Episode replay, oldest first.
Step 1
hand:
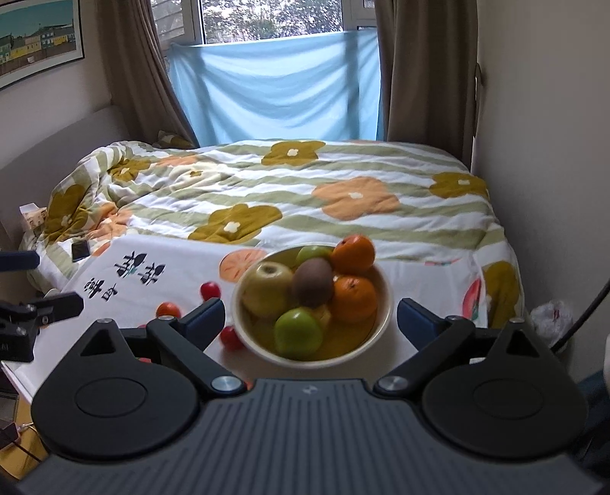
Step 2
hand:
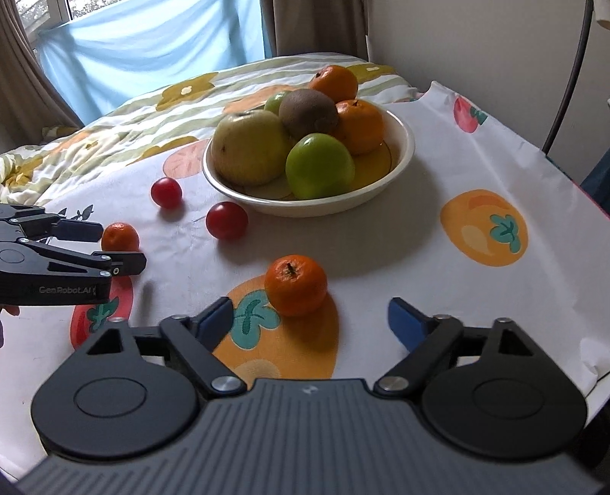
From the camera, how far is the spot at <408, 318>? About 10.8 cm.
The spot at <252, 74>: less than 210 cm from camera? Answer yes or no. Yes
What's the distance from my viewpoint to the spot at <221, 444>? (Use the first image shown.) 3.9 cm, roughly.
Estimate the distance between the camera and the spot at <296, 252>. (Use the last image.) Close to 21.1 cm.
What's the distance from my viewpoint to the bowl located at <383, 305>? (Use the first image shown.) About 32.8 cm.
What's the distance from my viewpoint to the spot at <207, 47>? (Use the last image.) It's roughly 122.2 cm from the lens.
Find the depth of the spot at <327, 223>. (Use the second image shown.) 22.6 cm, roughly.
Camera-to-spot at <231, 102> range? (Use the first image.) It's roughly 157.7 cm from the lens.
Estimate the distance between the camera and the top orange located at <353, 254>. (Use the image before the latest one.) It's 34.6 cm away.
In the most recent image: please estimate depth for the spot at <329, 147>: 20.1 cm or so.
